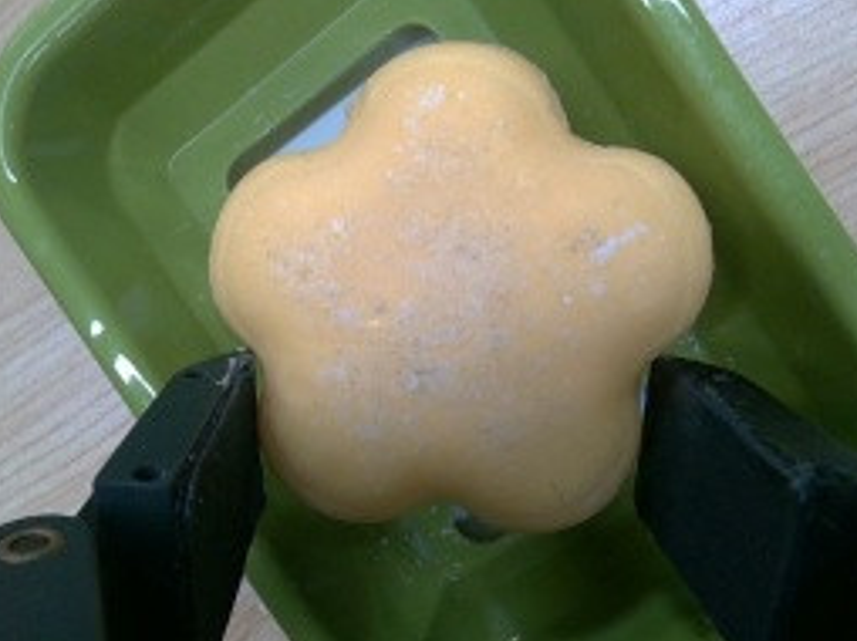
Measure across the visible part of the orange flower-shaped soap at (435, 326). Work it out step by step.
True span ~ 4.8 cm
Edge pixels: (308, 498), (578, 135)
Span in the image = sqrt((578 - 308)**2 + (498 - 135)**2) = 452 px
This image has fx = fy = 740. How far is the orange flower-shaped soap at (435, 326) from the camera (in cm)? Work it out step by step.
Depth = focal length * true span / span in the image = 740 * 4.8 / 452 = 7.9 cm
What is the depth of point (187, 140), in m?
0.127
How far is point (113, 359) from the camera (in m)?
0.106
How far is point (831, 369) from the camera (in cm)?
9.9
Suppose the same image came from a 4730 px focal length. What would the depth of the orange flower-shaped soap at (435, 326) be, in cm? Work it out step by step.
Depth = focal length * true span / span in the image = 4730 * 4.8 / 452 = 50.2 cm
